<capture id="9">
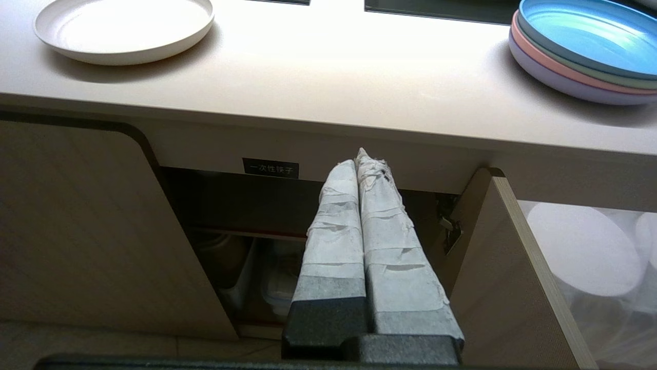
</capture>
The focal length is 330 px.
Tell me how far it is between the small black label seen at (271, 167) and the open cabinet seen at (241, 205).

33.3 centimetres

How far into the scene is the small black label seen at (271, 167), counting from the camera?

40.7 centimetres

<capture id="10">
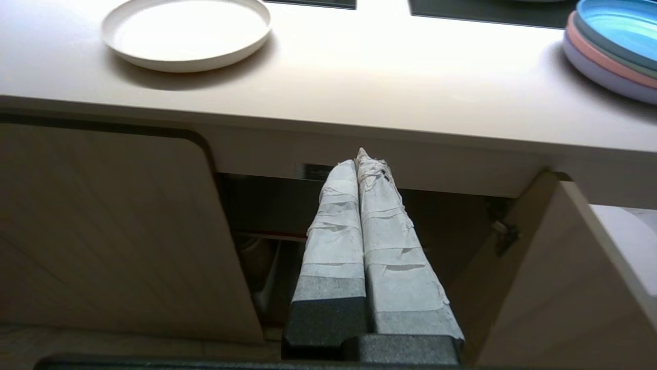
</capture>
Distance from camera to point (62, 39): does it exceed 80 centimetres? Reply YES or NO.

NO

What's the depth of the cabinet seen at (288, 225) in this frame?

71.7 centimetres

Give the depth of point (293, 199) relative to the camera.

72.4 centimetres

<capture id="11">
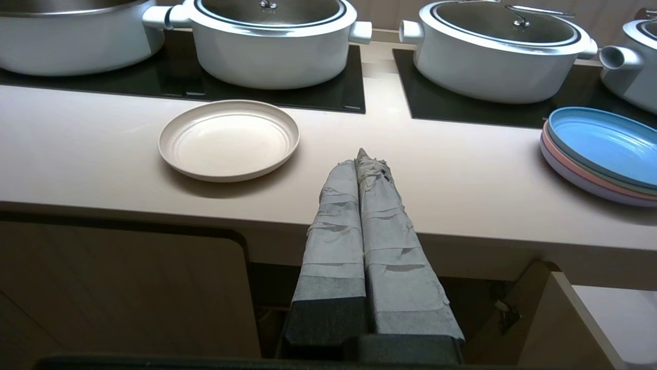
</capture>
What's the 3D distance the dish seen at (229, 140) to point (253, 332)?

32.3 centimetres

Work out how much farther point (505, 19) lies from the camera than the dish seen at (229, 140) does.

26.2 centimetres

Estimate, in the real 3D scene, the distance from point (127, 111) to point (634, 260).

75.1 centimetres

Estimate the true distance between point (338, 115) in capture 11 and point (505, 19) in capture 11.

49.9 centimetres

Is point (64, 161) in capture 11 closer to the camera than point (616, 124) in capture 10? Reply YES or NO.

NO

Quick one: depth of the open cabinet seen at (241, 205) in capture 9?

71.0 centimetres

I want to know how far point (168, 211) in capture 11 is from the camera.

38.4 centimetres

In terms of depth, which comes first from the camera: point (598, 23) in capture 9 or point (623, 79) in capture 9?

Point (623, 79) in capture 9

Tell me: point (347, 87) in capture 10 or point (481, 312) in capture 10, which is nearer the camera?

Point (347, 87) in capture 10

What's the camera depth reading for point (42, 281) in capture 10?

64.6 centimetres

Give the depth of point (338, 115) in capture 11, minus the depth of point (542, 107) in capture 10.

20.3 centimetres

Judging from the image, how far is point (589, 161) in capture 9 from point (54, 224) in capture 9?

71.6 centimetres

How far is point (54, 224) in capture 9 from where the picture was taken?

48.4 centimetres

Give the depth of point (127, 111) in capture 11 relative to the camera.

51.0 centimetres

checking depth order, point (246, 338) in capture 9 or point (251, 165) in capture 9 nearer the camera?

Point (251, 165) in capture 9

